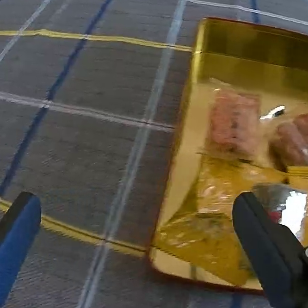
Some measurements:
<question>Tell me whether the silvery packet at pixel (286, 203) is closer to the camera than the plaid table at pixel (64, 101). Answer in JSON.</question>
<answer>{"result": true}</answer>
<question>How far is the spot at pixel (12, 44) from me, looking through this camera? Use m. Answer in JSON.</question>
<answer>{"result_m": 0.319}</answer>
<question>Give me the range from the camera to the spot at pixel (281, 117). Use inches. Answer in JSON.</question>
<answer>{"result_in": 9.3}</answer>
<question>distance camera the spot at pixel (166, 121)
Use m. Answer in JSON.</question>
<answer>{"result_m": 0.256}</answer>
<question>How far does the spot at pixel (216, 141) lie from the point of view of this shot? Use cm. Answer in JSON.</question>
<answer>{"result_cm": 20.6}</answer>
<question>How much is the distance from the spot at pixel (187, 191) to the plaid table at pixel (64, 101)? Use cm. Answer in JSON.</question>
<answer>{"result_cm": 14.8}</answer>
